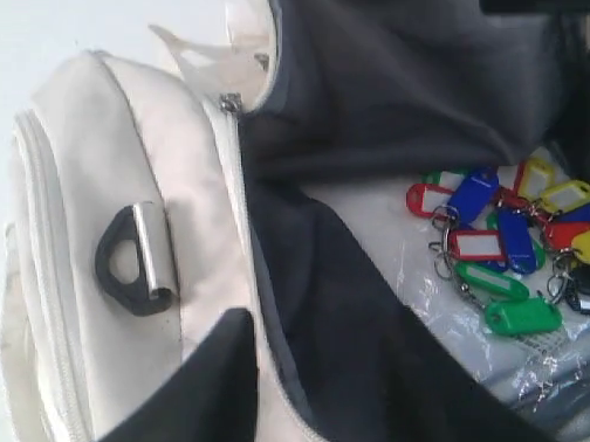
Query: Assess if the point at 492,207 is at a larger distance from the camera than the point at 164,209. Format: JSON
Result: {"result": true}
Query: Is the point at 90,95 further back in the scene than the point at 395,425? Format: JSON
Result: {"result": true}
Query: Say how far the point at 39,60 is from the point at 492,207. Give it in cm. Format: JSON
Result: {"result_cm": 38.6}
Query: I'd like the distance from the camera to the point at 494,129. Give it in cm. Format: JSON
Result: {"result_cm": 36.9}
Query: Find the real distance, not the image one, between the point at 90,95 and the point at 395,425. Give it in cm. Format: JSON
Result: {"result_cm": 22.1}
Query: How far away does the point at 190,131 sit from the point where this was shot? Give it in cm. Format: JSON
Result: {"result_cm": 26.2}
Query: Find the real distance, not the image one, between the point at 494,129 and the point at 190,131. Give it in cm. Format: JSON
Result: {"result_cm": 20.7}
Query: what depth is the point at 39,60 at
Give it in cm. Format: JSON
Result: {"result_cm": 49.1}
